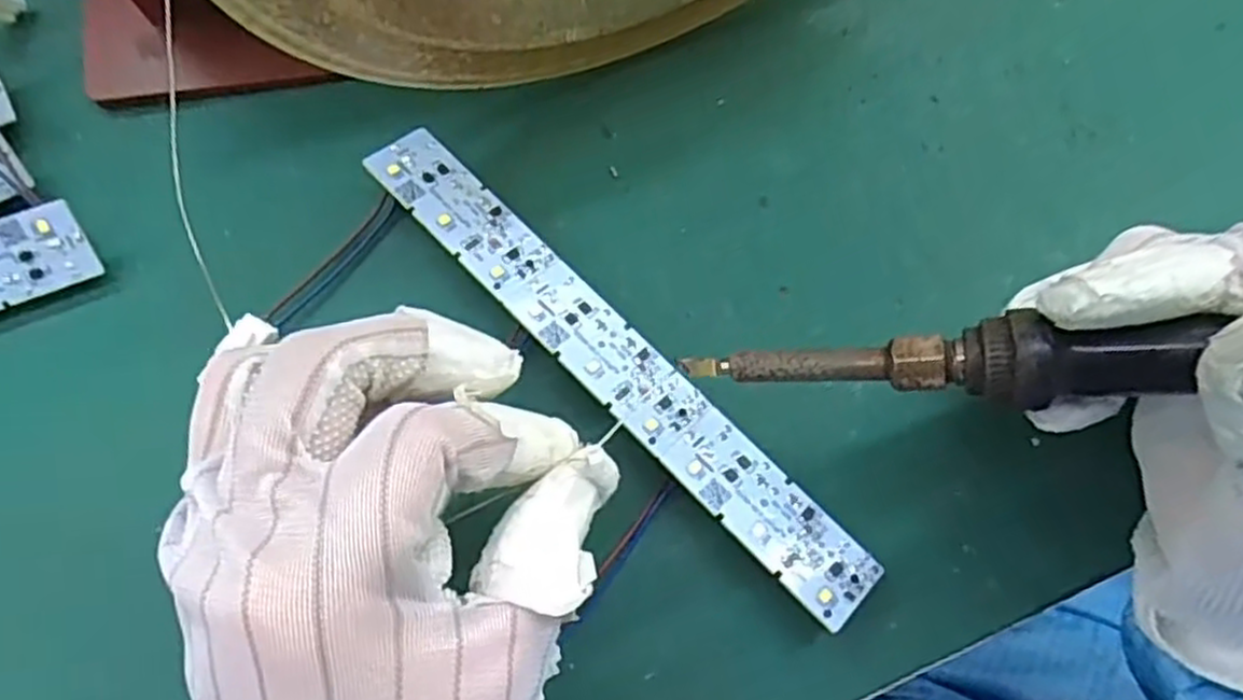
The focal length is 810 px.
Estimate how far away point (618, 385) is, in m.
0.233
